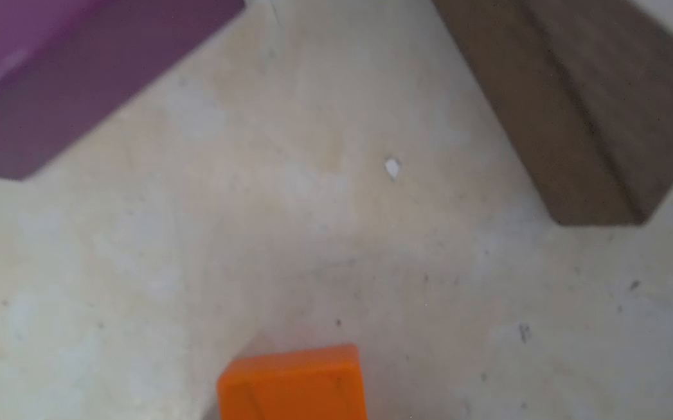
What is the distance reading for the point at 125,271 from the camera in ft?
0.327

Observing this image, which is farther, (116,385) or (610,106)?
(116,385)

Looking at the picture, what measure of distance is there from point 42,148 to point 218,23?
0.045 metres

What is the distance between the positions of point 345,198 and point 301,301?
0.078 feet

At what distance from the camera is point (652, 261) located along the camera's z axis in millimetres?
95

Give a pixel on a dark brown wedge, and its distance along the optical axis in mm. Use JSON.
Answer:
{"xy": [565, 56], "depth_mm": 68}

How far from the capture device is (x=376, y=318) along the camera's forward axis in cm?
9.7

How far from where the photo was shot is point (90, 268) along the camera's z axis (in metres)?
0.100

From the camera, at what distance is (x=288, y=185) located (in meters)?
0.098

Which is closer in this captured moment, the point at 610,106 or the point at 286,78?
the point at 610,106

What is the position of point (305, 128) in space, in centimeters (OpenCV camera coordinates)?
(-0.7, -1.7, 9.8)

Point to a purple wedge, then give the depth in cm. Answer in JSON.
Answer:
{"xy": [50, 56], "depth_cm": 7.6}

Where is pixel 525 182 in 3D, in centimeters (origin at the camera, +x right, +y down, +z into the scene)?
(4.2, -0.6, 9.6)

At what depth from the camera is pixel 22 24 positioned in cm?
7.3

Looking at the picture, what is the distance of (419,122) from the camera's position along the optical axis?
0.097 meters

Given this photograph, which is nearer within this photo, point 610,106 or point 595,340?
point 610,106

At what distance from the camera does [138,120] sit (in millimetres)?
100

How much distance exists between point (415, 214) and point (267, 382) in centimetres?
4.5
